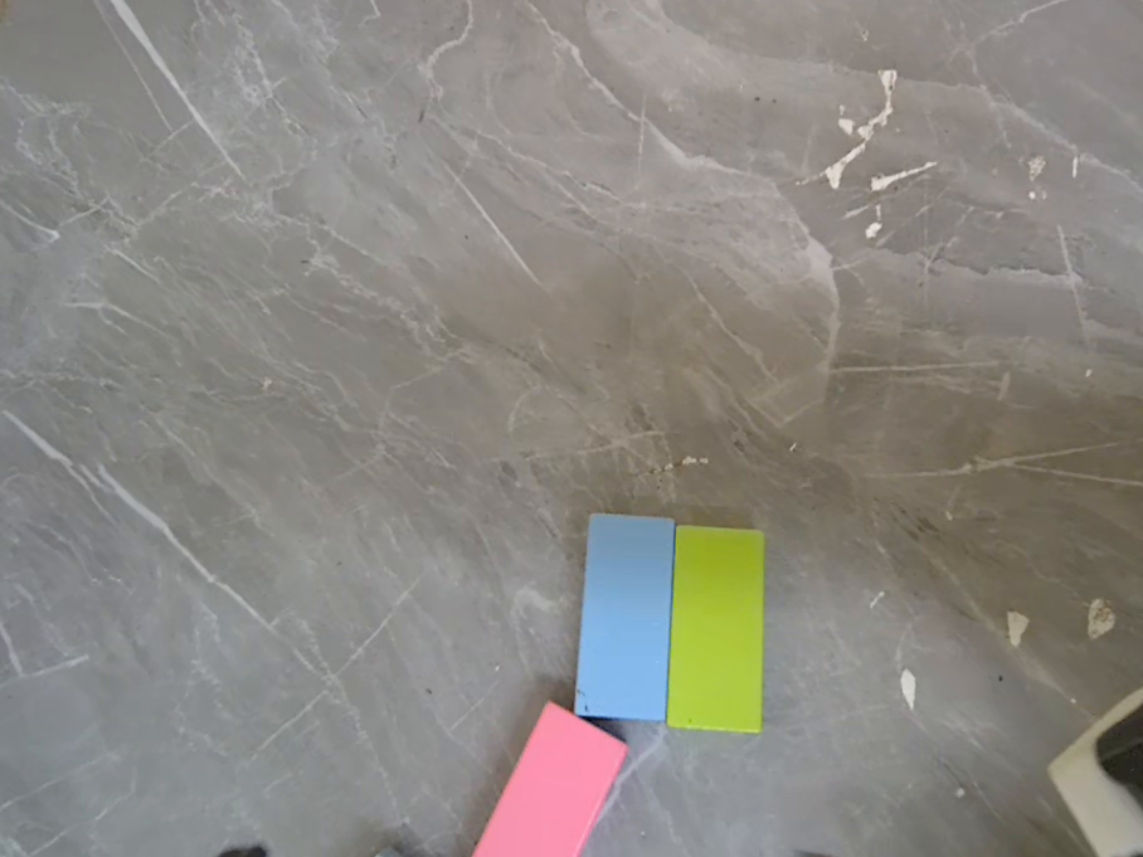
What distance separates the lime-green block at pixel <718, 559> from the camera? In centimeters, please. 27.9 centimetres
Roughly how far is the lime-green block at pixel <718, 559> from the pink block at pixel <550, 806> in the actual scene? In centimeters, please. 8.7 centimetres
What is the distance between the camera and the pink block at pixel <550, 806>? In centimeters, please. 25.5 centimetres
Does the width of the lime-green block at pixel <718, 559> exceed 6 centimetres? nope
